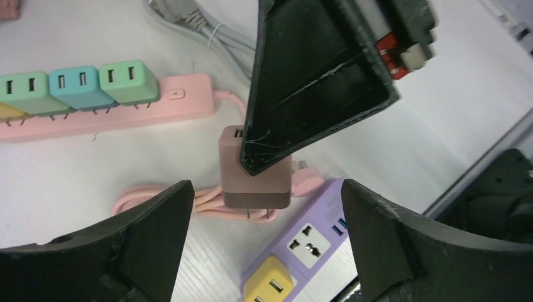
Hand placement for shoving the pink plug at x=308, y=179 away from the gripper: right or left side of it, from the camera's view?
Left
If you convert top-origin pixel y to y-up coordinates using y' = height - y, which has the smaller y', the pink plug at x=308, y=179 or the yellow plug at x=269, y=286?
The yellow plug
